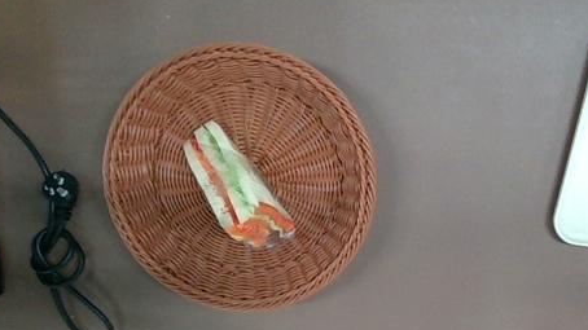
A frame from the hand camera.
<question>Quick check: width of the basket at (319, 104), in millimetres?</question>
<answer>296 mm</answer>
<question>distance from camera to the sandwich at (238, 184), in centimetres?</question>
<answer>50.0 cm</answer>
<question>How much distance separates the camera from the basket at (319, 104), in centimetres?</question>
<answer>55.3 cm</answer>
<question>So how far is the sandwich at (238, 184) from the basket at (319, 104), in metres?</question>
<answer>0.132 m</answer>
